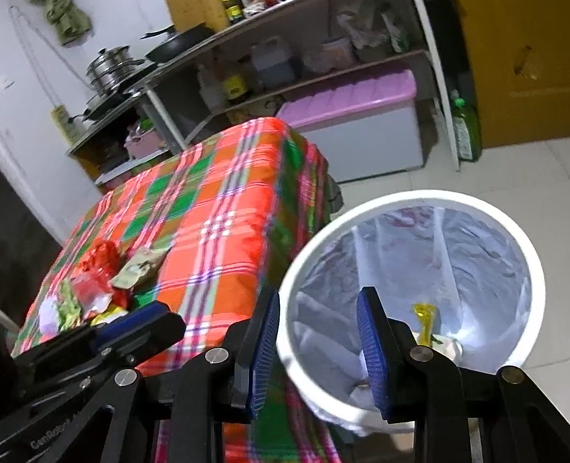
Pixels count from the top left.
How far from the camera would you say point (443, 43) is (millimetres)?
About 831 mm.
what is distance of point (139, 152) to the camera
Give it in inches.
About 48.7 in.
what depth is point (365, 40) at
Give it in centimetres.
About 95.6 cm.
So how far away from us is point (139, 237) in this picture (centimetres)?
About 44.2 cm.
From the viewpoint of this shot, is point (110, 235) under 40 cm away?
No.
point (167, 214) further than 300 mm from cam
Yes.
